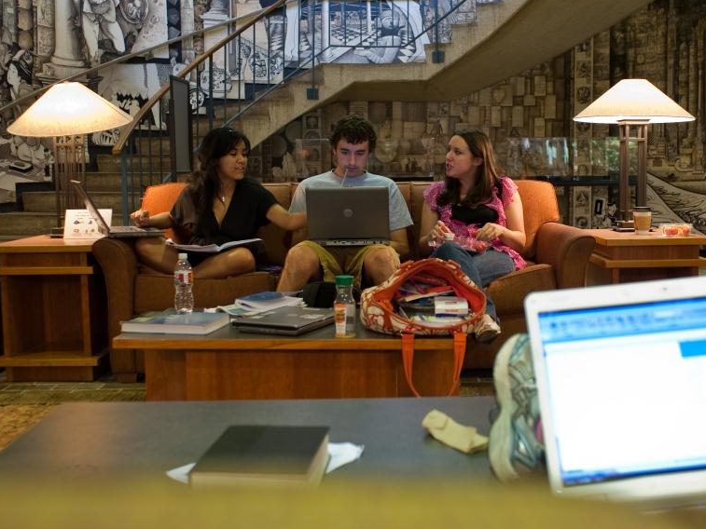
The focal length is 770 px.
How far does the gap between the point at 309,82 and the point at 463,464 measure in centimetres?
685

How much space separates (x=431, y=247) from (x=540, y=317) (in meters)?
3.10

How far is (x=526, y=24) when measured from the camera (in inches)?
252

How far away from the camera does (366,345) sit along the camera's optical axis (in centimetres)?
242

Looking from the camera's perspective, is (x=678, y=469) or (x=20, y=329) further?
(x=20, y=329)

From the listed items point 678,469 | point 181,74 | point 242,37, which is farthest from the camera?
point 242,37

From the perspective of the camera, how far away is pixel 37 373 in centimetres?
387

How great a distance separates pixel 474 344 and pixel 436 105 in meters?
6.23

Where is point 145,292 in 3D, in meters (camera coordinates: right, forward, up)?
(-0.99, 3.82, -0.14)

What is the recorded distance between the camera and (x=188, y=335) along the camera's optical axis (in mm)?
2522

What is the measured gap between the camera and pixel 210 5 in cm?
909

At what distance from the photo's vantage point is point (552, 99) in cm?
934

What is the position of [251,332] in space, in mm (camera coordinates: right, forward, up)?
(-327, 2549, -219)

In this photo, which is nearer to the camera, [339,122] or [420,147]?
[339,122]

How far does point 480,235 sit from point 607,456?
3.17m

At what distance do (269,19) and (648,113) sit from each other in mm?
5982

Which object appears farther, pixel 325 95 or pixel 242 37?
pixel 242 37

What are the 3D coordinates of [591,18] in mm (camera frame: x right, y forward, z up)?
(2036, 6387, 2107)

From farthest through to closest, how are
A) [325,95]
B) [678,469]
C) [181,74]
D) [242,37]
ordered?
[242,37]
[325,95]
[181,74]
[678,469]

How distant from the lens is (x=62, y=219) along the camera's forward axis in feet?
14.9

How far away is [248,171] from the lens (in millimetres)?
9167

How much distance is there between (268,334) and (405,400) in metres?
1.12

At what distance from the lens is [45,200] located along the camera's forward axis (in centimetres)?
755
